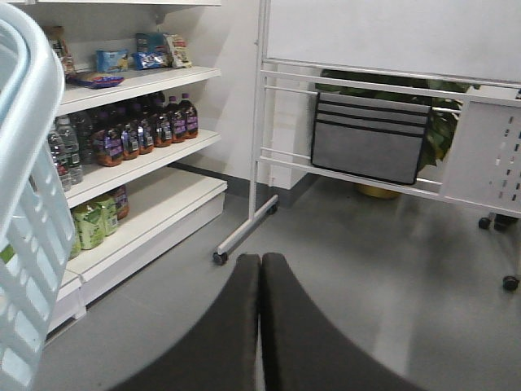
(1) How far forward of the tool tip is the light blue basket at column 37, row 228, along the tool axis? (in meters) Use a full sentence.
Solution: In the gripper's forward direction, the gap from the tips to the light blue basket at column 37, row 228 measures 0.087 m.
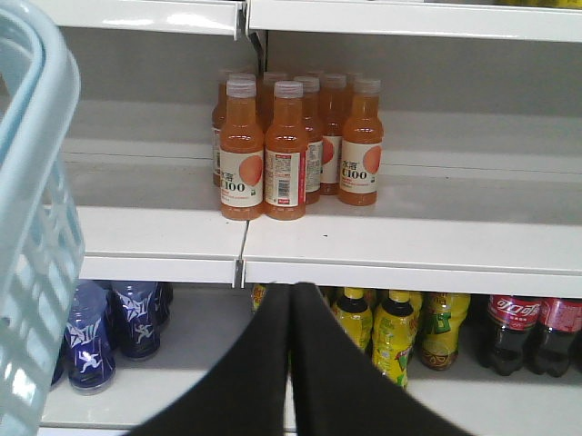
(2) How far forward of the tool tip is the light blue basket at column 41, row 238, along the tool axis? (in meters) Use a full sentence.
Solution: In the gripper's forward direction, the gap from the tips to the light blue basket at column 41, row 238 measures 0.099 m.
